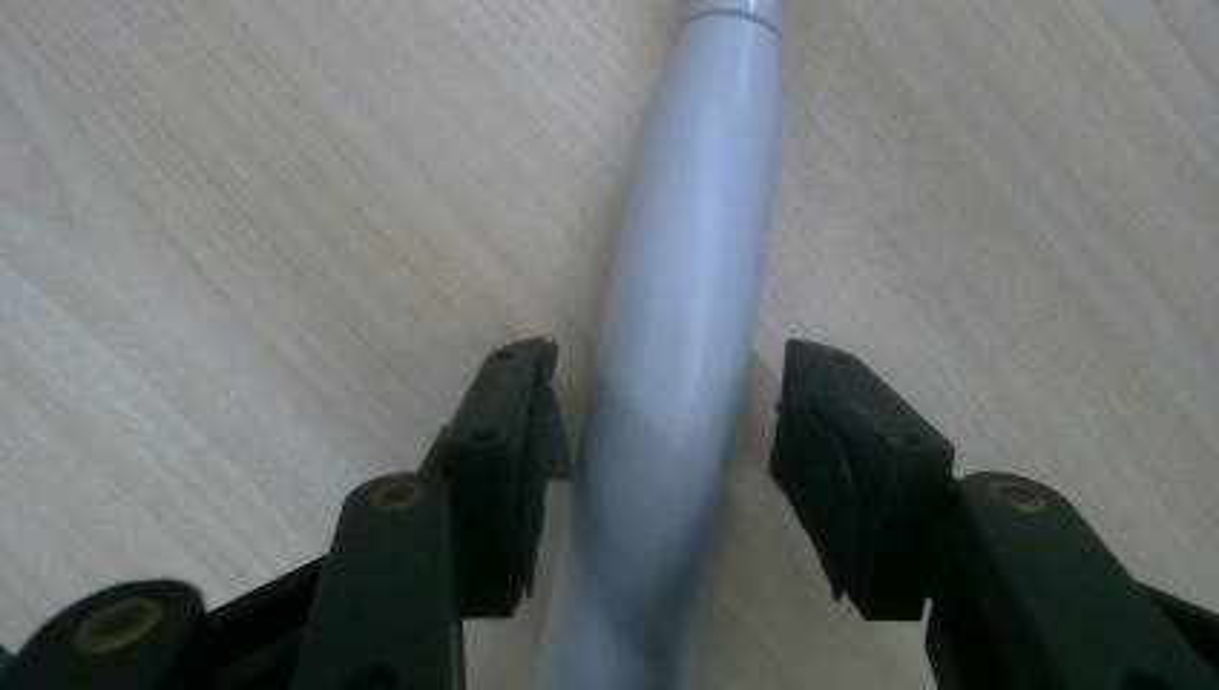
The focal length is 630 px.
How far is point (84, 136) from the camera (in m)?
0.116
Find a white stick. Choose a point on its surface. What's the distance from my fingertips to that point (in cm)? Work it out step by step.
Where the fingertips would meet: pixel (657, 381), depth ≈ 11.2 cm
White stick: pixel (697, 222), depth ≈ 10.2 cm
Ahead = object depth - fingertip depth = 10.2 - 11.2 = -1.0 cm
Right of the fingertips ≈ 0.6 cm
Down from the fingertips ≈ -2.6 cm
Distance = √(ahead² + right² + down²) = √((-1.0)² + 0.6² + (-2.6)²) = 2.8 cm
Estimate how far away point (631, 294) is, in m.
0.105
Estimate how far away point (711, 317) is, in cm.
10.2
